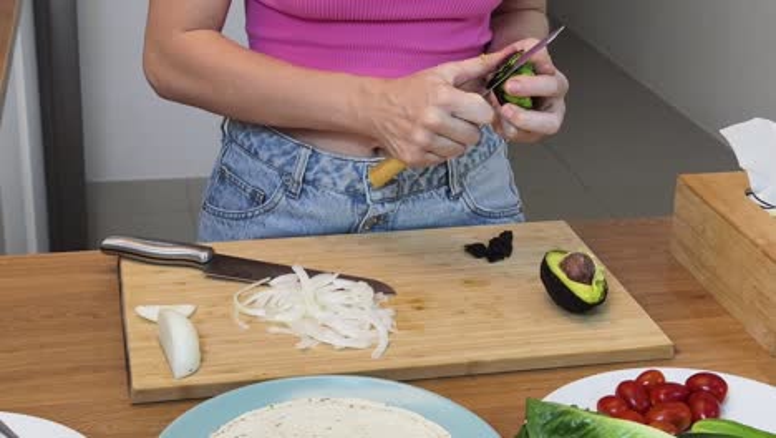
- How long is the wooden cutting board at [428, 312] from one end to the other?
- ~0.50m
- What does the avocado half at [574, 281] measure across?
- ~0.07m
- How long is the onion slice pile at [319, 311] at its longest point?
- ~0.16m
- Could you tell me how long the jeans belt loop at [297, 171] is in the real world?
- ~0.06m
- distance the wooden cutting board at [428, 312] and the onion slice pile at [319, 311]
- ~0.11m
